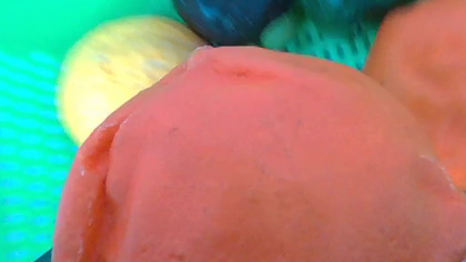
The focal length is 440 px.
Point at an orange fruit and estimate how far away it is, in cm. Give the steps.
Pixel: (264, 197)
Edges: (63, 193), (464, 193)
Size in the image = 464 − 63 = 401 px
True size ≈ 6.6 cm
Distance from the camera = focal length × true size / size in the image = 440 × 6.6 / 401 = 7.2 cm
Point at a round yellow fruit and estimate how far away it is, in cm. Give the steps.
Pixel: (127, 54)
Edges: (60, 107), (170, 20)
Size in the image = √((170 − 60)² + (107 − 20)²) = 140 px
True size ≈ 6.1 cm
Distance from the camera = focal length × true size / size in the image = 440 × 6.1 / 140 = 19.2 cm
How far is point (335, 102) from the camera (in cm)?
7.4
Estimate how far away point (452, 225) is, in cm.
6.8
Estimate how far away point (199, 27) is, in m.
0.19
